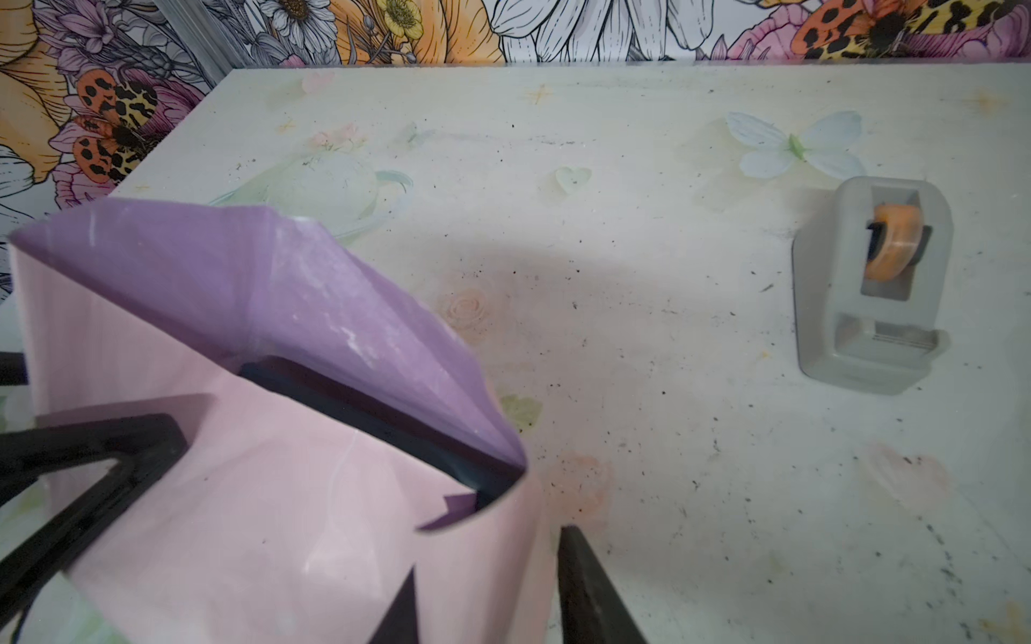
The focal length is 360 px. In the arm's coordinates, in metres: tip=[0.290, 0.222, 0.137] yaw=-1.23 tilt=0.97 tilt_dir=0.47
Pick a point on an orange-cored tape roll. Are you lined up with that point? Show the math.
Orange-cored tape roll: pixel (900, 218)
Going straight down, the gripper lands at: (544, 546)
Error right in the image ≈ 0.208 m
Error up in the image ≈ 0.146 m
Image right, in the arm's axes = (cos(yaw), sin(yaw)) = (cos(-1.23), sin(-1.23)) = (0.334, -0.942)
Image up, in the arm's axes = (-sin(yaw), cos(yaw)) = (0.942, 0.334)
Move = error right × image right + error up × image up = 0.208 × (0.334, -0.942) + 0.146 × (0.942, 0.334) = (0.207, -0.147) m
New position = tip + move = (0.290, 0.222) + (0.207, -0.147) = (0.497, 0.075) m
Distance to move = √(0.207² + (-0.147)²) = 0.254 m
Lined up (within 0.02 m)? 0.254 ≥ 0.02, so no
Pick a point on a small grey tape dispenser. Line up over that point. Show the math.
Small grey tape dispenser: pixel (871, 249)
Going straight down, the gripper lands at: (544, 546)
Error right in the image ≈ 0.201 m
Error up in the image ≈ 0.140 m
Image right, in the arm's axes = (cos(yaw), sin(yaw)) = (cos(-1.23), sin(-1.23)) = (0.334, -0.942)
Image up, in the arm's axes = (-sin(yaw), cos(yaw)) = (0.942, 0.334)
Move = error right × image right + error up × image up = 0.201 × (0.334, -0.942) + 0.140 × (0.942, 0.334) = (0.199, -0.143) m
New position = tip + move = (0.290, 0.222) + (0.199, -0.143) = (0.489, 0.079) m
Distance to move = √(0.199² + (-0.143)²) = 0.245 m
Lined up before moving (within 0.02 m)? 0.245 ≥ 0.02, so no
